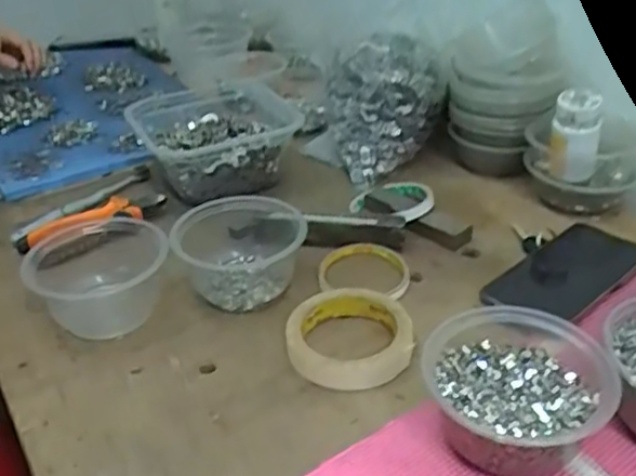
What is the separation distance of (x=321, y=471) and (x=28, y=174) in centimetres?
53.2

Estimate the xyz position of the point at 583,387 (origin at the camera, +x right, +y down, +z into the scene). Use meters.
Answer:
(0.171, 0.096, 0.434)

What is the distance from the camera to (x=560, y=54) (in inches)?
27.73

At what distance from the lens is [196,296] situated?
1.978 feet

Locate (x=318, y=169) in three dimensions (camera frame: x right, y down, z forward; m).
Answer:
(0.001, -0.084, 0.823)

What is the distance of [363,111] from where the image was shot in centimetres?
76.8

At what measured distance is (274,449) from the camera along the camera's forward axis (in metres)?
0.46

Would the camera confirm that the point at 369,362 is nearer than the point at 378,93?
Yes

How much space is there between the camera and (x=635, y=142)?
0.66 meters

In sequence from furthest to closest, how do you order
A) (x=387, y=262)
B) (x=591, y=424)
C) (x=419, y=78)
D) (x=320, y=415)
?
1. (x=419, y=78)
2. (x=387, y=262)
3. (x=320, y=415)
4. (x=591, y=424)

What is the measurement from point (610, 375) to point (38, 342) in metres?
0.43

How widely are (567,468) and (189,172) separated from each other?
0.47 metres

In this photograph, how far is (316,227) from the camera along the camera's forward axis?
644 mm

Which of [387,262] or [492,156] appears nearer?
[387,262]

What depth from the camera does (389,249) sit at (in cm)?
65.2

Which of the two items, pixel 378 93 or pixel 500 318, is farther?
pixel 378 93

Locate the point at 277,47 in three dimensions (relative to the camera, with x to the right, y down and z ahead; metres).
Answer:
(-0.066, -0.313, 1.105)

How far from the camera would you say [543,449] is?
1.288 ft

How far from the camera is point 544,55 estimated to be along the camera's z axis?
0.70 metres

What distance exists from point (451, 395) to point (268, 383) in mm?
155

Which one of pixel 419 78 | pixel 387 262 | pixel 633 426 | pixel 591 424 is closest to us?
pixel 591 424

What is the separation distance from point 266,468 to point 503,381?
169 mm

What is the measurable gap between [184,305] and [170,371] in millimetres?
94
